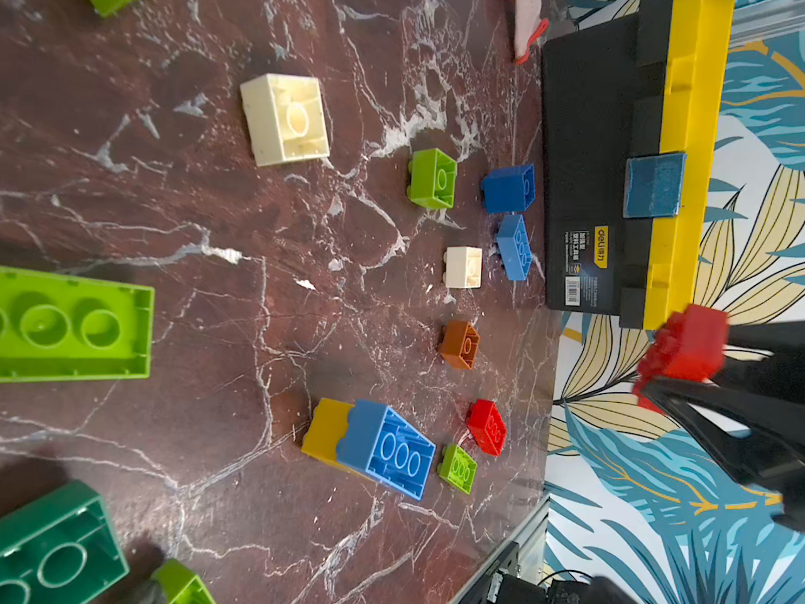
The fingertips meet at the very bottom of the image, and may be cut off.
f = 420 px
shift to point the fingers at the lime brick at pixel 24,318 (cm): 11 to the left / 4 up
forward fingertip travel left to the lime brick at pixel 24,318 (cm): 6
